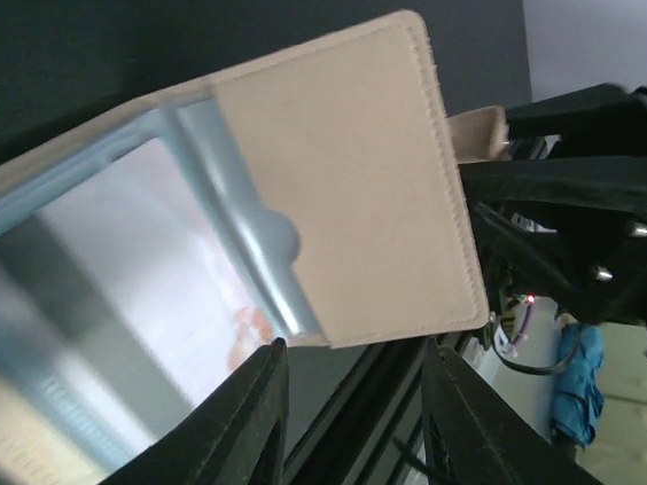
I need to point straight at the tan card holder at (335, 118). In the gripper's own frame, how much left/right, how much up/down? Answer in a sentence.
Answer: To line the gripper up with the tan card holder at (335, 118) in its own frame, it should move 0.006 meters to the left and 0.042 meters up.
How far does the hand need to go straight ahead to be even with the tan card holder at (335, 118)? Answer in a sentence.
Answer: In the gripper's forward direction, the gap from the tips to the tan card holder at (335, 118) measures 0.046 meters.
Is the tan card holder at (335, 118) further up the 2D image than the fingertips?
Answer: Yes.
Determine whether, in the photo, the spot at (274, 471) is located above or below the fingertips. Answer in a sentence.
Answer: In the photo, the spot at (274, 471) is below the fingertips.
